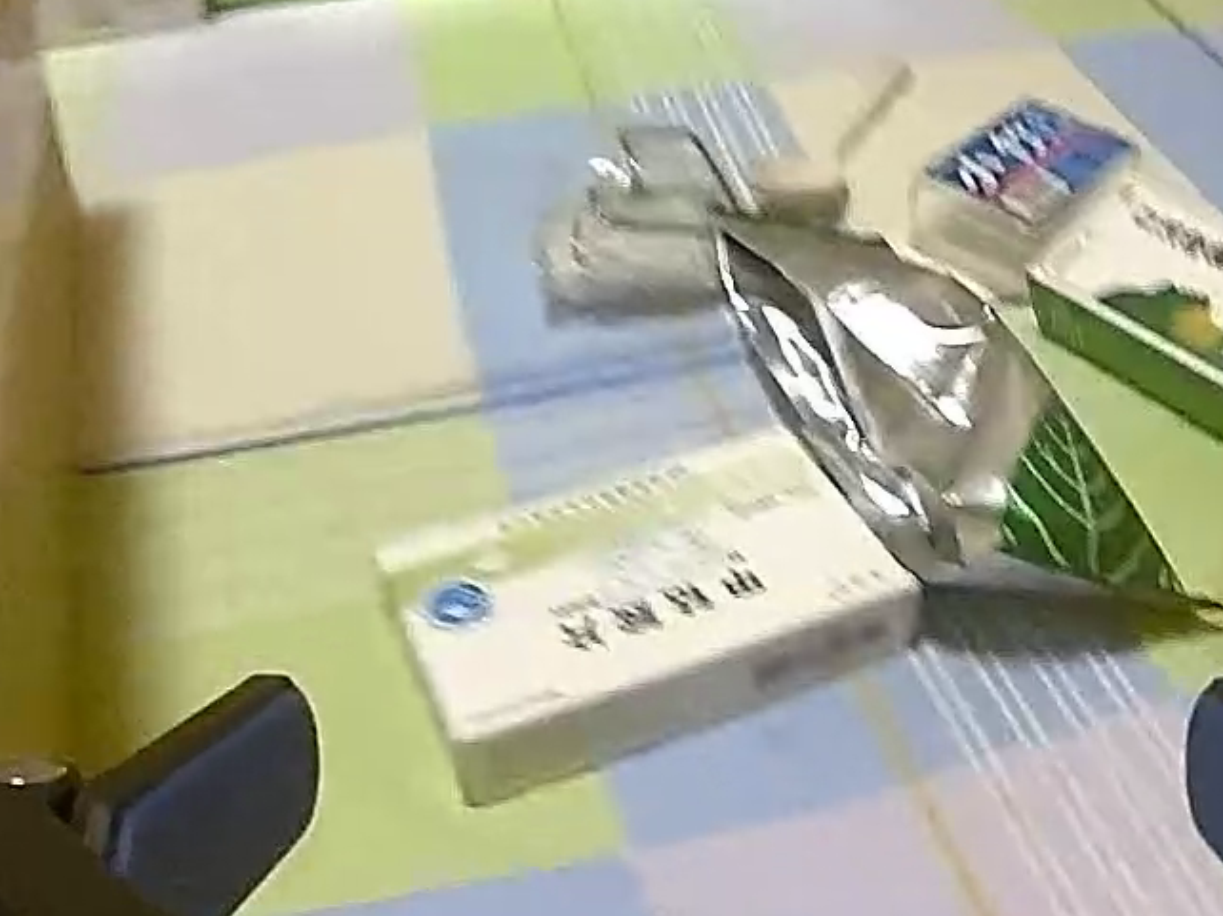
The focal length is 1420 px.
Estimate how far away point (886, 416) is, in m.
0.39
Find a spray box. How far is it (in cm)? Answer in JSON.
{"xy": [608, 619], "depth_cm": 33.4}
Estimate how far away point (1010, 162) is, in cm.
49.6
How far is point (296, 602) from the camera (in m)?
0.37
